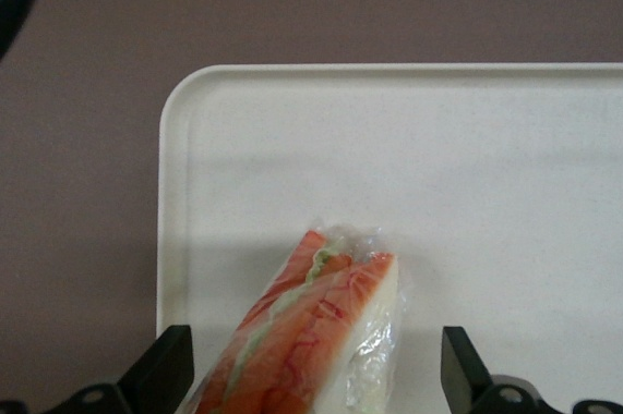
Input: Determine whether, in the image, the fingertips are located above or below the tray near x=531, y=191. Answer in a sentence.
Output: The fingertips appear below the tray near x=531, y=191 in the image.
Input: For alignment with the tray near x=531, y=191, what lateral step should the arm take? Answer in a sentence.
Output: The lateral move that lines the hand up with the tray is 10.6 cm right.
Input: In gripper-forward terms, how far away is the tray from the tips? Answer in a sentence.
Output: Along the gripper's pointing direction, the tray lies ahead of the fingertips by 6.4 cm.
